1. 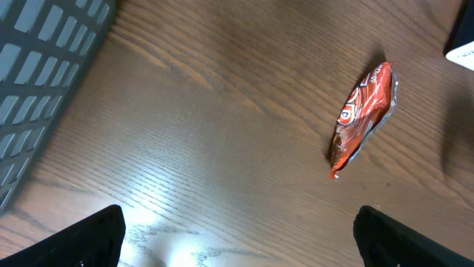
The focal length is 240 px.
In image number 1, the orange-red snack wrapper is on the right.
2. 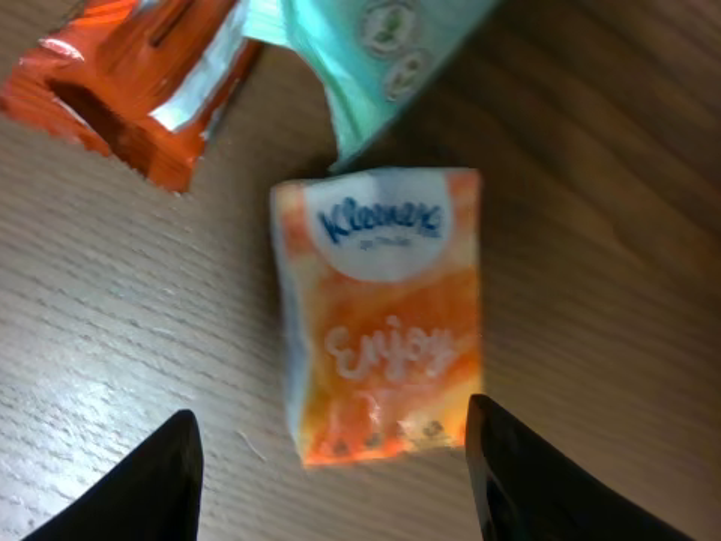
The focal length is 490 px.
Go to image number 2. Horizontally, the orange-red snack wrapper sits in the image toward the left.
